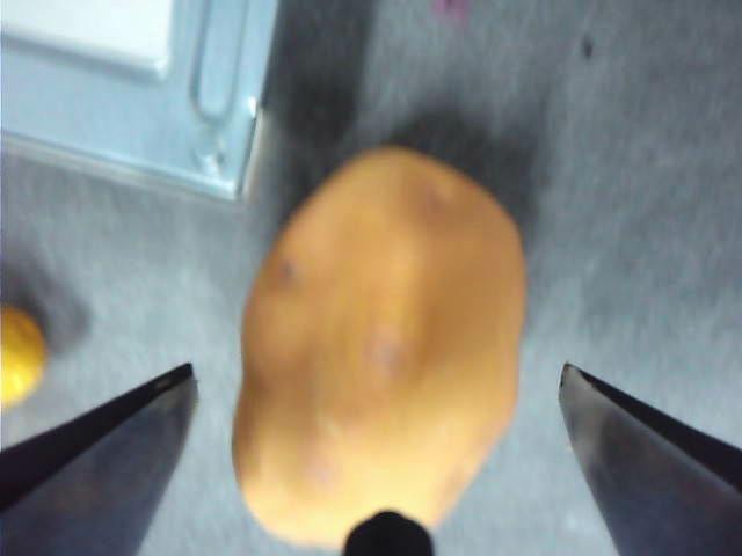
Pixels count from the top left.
To point right at the tan-orange potato, I need to shift 1 mm to the right and 27 mm up.
